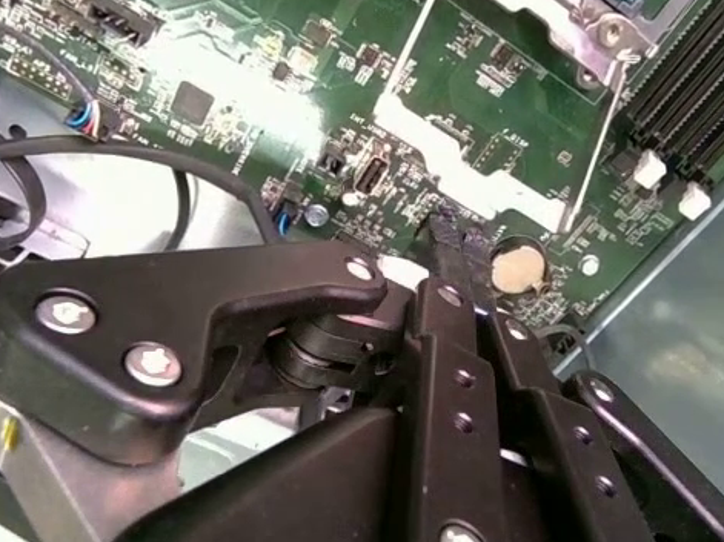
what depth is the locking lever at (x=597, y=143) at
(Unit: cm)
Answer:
Approximately 19.6 cm
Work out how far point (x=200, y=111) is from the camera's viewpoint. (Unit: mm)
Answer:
Approximately 198 mm
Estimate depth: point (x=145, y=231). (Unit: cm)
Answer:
Approximately 23.6 cm
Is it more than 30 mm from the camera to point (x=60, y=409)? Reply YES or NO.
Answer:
YES
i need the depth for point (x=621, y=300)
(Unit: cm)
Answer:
Approximately 22.3 cm
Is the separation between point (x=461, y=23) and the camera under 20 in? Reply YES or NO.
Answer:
YES
